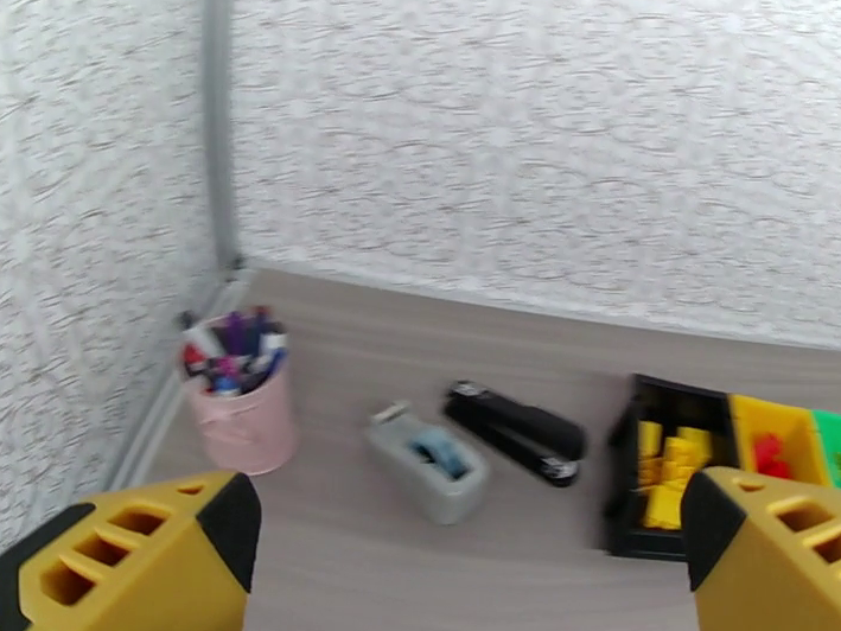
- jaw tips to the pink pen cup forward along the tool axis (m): 0.197
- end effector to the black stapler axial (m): 0.273
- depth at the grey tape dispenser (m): 0.398
